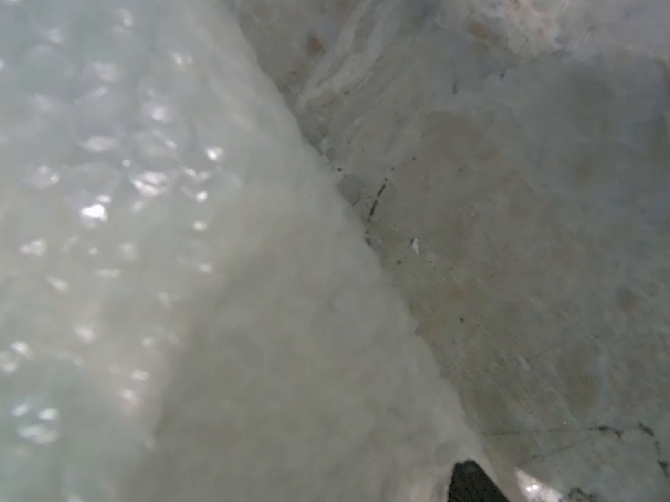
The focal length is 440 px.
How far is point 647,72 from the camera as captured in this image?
84 millimetres

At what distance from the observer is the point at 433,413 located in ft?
0.36

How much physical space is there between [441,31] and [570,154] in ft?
0.12

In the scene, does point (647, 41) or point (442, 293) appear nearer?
point (647, 41)

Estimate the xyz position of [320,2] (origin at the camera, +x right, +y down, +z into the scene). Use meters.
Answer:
(-0.004, -0.057, 0.106)

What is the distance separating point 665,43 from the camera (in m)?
0.08

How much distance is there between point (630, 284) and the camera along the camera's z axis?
91mm

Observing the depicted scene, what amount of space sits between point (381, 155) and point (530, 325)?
49 millimetres

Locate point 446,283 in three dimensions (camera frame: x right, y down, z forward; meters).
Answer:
(0.026, 0.007, 0.105)

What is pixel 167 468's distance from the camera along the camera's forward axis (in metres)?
0.10

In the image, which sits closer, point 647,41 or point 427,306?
point 647,41

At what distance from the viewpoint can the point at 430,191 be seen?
0.339 ft

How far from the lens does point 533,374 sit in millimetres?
101

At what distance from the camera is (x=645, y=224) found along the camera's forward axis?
3.49 inches

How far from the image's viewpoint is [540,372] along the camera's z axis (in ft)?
0.33

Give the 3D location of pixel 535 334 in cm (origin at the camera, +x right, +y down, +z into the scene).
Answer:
(4.4, 1.7, 9.9)

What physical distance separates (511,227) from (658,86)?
35mm

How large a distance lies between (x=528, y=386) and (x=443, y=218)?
4.0 centimetres

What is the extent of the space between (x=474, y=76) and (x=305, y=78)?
0.04m

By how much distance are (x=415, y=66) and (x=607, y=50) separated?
0.122 ft
